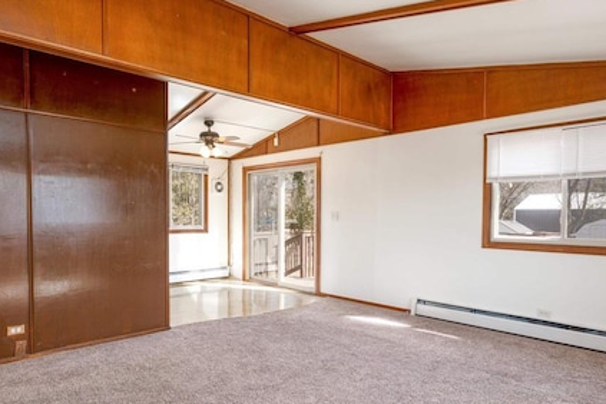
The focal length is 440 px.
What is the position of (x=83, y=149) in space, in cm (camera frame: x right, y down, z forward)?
(-203, -48, 407)

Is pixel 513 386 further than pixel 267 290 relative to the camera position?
No

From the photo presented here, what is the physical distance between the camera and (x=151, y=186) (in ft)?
15.0

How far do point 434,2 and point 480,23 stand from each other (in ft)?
1.90

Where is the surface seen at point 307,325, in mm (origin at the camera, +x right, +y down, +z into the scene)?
(44, 1406, 4888)

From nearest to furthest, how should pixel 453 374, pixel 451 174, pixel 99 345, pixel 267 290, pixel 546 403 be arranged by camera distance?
1. pixel 546 403
2. pixel 453 374
3. pixel 99 345
4. pixel 451 174
5. pixel 267 290

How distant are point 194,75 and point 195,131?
11.9 feet

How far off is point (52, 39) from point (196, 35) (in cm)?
108

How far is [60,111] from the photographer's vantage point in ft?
12.9

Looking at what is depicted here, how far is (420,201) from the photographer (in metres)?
5.59

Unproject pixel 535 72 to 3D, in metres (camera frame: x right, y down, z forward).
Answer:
(2.41, -1.34, 4.71)

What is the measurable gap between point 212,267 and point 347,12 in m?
5.79

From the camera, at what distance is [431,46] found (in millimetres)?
4470

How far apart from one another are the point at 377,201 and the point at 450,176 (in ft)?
3.58

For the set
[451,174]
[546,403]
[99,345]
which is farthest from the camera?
[451,174]

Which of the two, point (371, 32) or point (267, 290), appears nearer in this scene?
point (371, 32)

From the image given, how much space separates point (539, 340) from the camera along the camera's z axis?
4.41 m

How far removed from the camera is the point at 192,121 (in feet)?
21.5

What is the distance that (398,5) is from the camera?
353 cm

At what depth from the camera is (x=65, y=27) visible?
2795mm

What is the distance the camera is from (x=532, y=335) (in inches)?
176

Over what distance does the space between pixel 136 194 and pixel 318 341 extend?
2357 mm

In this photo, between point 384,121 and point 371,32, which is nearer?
point 371,32
